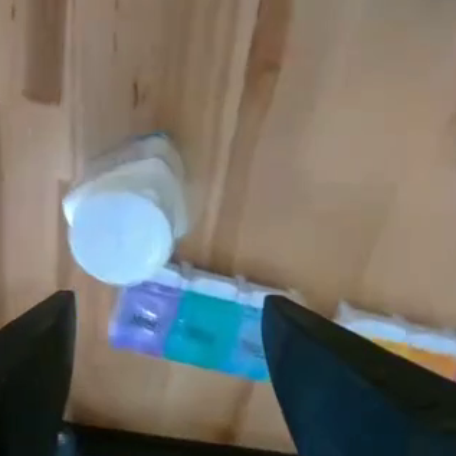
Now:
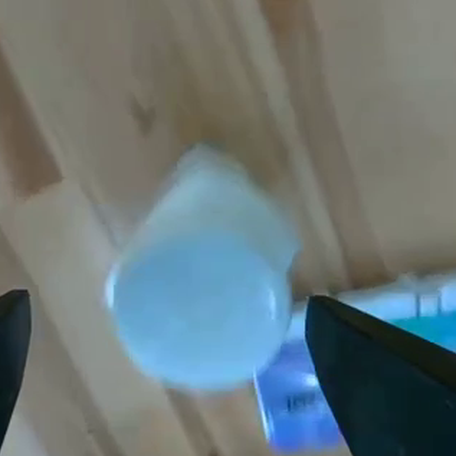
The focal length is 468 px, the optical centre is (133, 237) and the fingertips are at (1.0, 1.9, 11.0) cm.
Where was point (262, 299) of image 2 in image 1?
[152, 249]
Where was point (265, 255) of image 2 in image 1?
[170, 223]
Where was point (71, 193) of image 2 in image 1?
[60, 118]
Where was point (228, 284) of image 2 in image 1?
[143, 233]
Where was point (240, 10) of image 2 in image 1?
[233, 68]
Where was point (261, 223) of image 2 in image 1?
[177, 209]
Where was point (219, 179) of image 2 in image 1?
[167, 171]
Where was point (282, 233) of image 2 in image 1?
[184, 215]
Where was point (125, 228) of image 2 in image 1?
[86, 160]
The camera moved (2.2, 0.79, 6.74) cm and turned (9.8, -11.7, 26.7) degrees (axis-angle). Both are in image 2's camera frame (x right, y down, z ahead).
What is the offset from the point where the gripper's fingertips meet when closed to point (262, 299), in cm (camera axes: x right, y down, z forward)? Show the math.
In image 1: (152, 249)
Lens distortion: small
With the camera's turn undone = (152, 249) rotated by (-9.8, 11.7, -26.7) degrees = (270, 296)
Parallax in x = 270 - 262 = 8 px, too small to triangulate
Estimated depth ≈ 10.0 cm
Right of the camera = (x - centre x) × depth / focal length = (262 - 133) × 10.0 / 468 = 2.8 cm
Down from the camera = (y - centre y) × depth / focal length = (299 - 237) × 10.0 / 468 = 1.3 cm
From the fingertips = (right, down, depth) - fingertips = (2.8, 1.3, 10.0) - (1.0, 1.9, 11.0) = (1.8, -0.6, -1.0) cm
If I closed now, would that point be between the fingertips? yes
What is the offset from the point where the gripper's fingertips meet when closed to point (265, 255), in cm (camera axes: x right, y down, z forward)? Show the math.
In image 1: (170, 223)
Lens distortion: small
With the camera's turn undone = (170, 223) rotated by (-9.8, 11.7, -26.7) degrees = (274, 263)
Parallax in x = 274 - 265 = 9 px, too small to triangulate
Estimated depth ≈ 10.2 cm
Right of the camera = (x - centre x) × depth / focal length = (265 - 133) × 10.2 / 468 = 2.9 cm
Down from the camera = (y - centre y) × depth / focal length = (255 - 237) × 10.2 / 468 = 0.4 cm
From the fingertips = (right, down, depth) - fingertips = (2.9, 0.4, 10.2) - (1.0, 1.9, 11.0) = (1.9, -1.5, -0.8) cm
If I closed now, would that point be between the fingertips? maybe
